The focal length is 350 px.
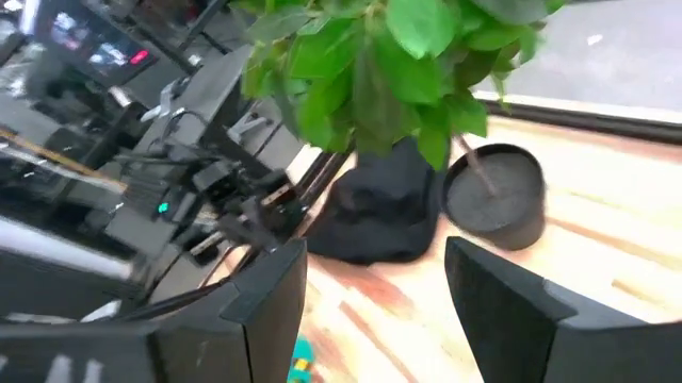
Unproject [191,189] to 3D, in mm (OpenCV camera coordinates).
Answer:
(-241, -3, 531)

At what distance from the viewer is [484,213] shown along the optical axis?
0.400 meters

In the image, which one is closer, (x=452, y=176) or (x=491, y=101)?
(x=452, y=176)

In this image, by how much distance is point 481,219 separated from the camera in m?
0.398

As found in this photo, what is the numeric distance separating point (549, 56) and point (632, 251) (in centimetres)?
163.6

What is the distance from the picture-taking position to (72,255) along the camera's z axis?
3.051 meters

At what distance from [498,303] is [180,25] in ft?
12.743

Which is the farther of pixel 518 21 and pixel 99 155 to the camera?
pixel 99 155

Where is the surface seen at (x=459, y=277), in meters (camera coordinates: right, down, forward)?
(0.030, 0.023, 0.094)

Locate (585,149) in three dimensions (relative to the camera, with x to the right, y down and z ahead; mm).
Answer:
(314, -56, 452)

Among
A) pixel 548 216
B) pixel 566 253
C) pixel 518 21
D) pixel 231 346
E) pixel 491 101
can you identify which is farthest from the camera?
pixel 491 101

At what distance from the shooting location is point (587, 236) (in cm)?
39.9

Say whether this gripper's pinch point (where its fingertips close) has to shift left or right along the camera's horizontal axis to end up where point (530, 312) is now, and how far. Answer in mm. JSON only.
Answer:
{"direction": "right", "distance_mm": 24}

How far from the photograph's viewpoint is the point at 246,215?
1.634ft

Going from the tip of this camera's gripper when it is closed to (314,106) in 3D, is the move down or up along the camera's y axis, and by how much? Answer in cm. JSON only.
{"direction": "up", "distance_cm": 6.4}

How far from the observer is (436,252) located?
50.8 cm

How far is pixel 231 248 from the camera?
861 mm

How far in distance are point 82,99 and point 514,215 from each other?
379.7 cm

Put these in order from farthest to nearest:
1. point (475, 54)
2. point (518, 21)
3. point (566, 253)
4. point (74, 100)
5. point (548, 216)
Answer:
point (74, 100)
point (548, 216)
point (566, 253)
point (475, 54)
point (518, 21)

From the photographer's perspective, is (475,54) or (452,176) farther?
(452,176)

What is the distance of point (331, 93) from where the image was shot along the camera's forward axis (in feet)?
0.594

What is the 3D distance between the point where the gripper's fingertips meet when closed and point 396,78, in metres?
0.089

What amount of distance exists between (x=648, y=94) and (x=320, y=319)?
58.39 inches

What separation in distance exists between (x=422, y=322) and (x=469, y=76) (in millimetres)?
364

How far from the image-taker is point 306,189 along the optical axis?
0.771m

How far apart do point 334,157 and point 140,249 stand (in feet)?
2.459

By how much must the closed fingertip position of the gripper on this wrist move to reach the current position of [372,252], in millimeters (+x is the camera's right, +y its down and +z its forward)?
(29, 78, 439)
